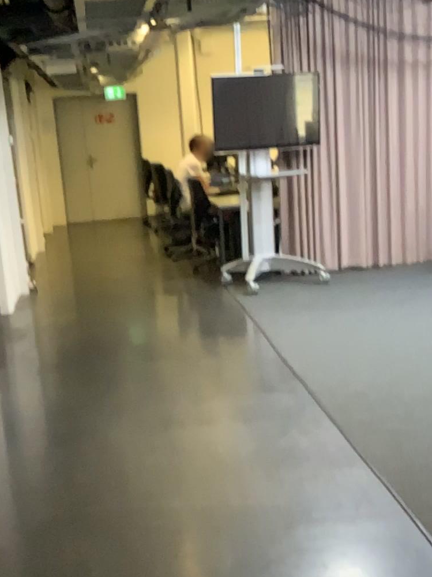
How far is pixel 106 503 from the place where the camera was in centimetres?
392

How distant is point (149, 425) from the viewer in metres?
4.93

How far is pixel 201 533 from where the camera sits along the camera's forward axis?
3.57 meters

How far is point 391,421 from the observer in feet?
15.6

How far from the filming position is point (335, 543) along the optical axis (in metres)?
3.43
